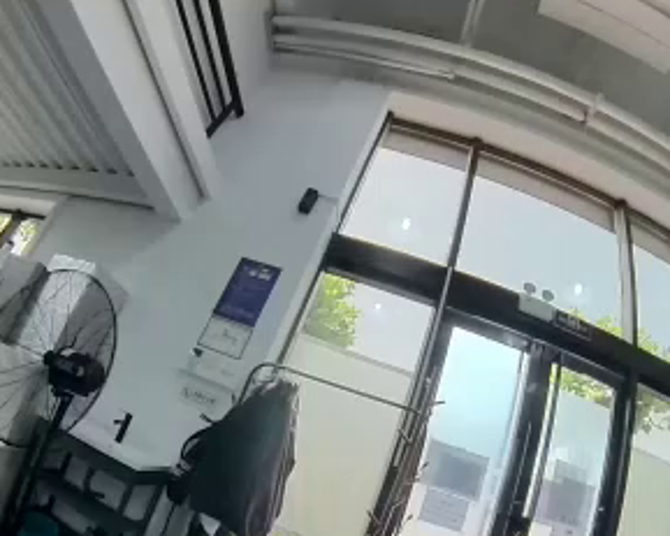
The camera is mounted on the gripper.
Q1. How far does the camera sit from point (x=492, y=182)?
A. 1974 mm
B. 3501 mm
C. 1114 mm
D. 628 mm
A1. B

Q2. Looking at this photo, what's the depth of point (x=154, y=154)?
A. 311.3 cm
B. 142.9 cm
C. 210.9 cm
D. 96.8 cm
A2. C

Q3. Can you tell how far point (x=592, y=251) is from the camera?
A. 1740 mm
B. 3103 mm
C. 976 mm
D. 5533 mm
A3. B

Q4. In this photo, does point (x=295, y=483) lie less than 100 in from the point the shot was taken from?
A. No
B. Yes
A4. B

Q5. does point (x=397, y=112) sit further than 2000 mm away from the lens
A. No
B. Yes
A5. B

